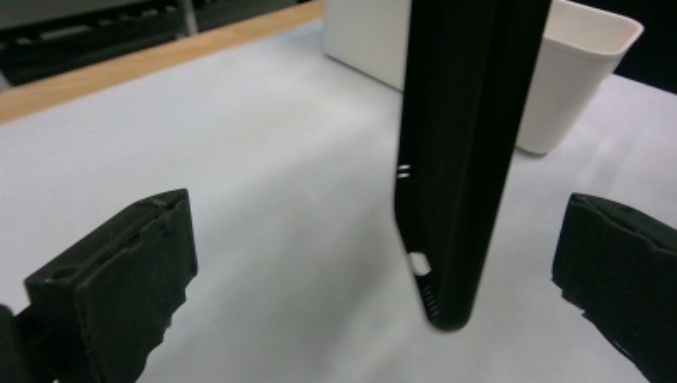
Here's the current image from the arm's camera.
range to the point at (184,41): 475 millimeters.
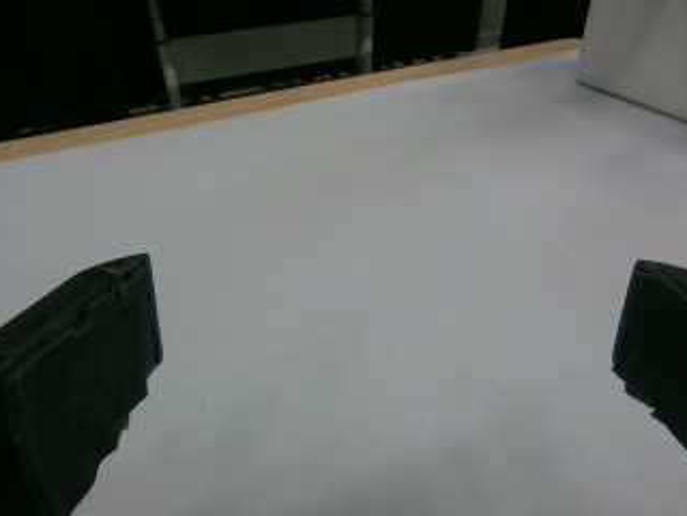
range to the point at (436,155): 345 millimeters.
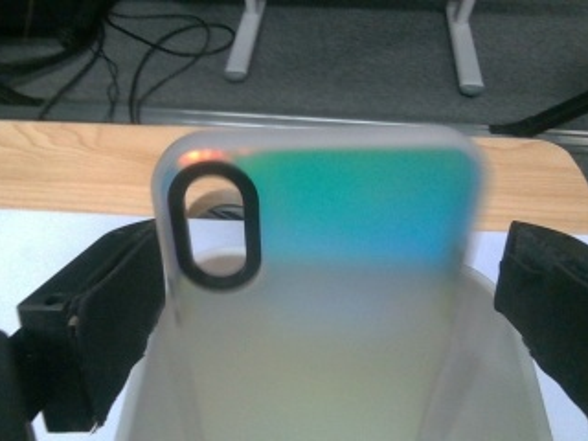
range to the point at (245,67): 1280 millimeters.
